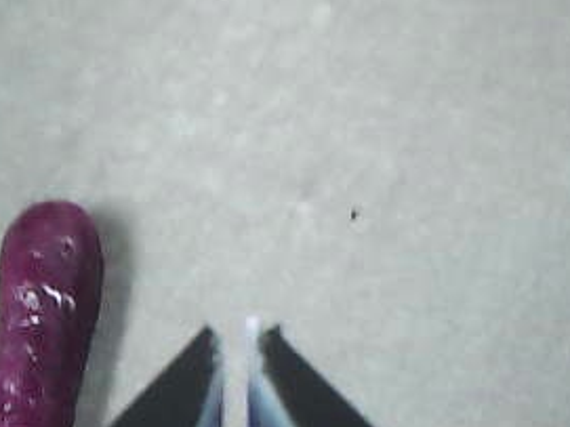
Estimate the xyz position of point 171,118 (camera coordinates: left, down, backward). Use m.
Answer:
(0.055, -0.046, -0.457)

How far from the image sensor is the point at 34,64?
1.571 ft

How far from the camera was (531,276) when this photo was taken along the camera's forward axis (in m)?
0.41

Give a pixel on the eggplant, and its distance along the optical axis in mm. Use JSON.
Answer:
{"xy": [34, 358], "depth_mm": 361}

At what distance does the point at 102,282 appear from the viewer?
1.367 ft

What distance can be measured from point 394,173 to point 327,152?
0.108 ft

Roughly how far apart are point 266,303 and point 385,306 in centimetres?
5.1

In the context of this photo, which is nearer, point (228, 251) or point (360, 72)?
point (228, 251)

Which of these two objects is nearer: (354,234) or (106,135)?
(354,234)

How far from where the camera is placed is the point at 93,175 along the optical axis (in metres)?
0.44

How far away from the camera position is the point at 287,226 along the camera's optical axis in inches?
16.75

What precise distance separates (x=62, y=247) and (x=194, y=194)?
0.251 ft

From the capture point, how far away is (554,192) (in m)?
0.42

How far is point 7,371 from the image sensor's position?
359 mm

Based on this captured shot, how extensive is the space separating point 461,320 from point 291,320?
7.1 centimetres

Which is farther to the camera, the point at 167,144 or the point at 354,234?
the point at 167,144

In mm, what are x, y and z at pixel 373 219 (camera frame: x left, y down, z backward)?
(-39, 3, -424)

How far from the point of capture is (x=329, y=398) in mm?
109
